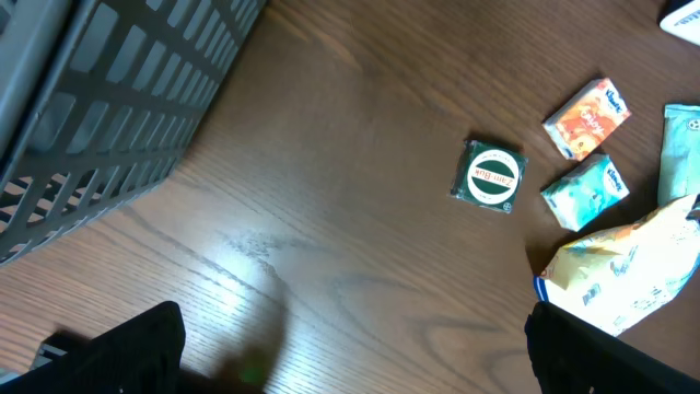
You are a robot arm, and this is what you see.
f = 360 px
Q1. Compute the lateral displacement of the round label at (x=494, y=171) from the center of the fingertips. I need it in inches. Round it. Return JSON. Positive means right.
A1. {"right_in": 6}

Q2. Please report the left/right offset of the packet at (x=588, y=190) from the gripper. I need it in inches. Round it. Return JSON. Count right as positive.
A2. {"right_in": 10}

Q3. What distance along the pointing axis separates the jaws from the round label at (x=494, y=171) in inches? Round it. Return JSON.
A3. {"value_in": 11}

